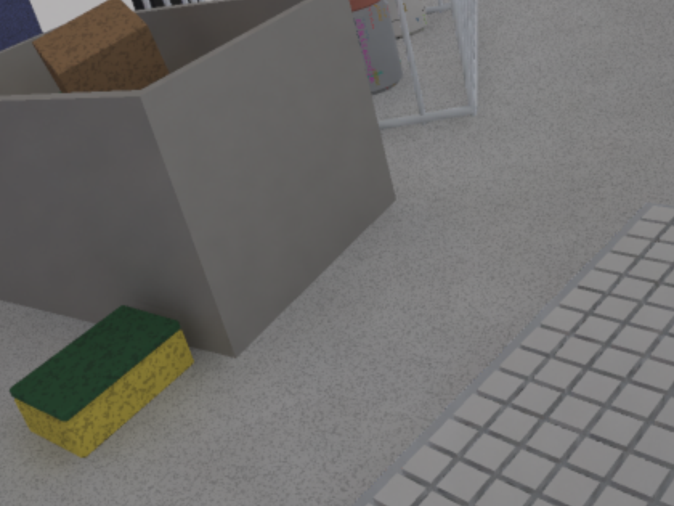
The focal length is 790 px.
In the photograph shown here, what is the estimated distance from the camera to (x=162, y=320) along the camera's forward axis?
18.66 inches

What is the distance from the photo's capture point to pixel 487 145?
659 millimetres

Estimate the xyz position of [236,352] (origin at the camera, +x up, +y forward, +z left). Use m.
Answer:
(-0.060, 0.480, 0.061)

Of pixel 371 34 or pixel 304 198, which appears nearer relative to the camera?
pixel 304 198

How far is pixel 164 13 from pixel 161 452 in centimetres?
36.7

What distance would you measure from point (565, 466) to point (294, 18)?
0.309 m

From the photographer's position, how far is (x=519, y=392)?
376 mm

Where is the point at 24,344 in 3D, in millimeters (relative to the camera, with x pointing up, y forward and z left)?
(-65, 557, 221)

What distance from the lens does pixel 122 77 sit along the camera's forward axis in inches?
20.98

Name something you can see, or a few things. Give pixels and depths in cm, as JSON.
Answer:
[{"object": "sponge", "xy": [101, 379], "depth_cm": 43.5}, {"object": "box", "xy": [101, 52], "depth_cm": 51.2}]

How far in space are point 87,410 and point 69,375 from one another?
1.18 inches

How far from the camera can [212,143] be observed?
0.445 m

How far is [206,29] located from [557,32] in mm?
441

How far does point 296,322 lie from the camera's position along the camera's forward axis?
1.635ft

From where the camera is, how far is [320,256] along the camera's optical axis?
53.9cm

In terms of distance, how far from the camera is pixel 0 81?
641mm
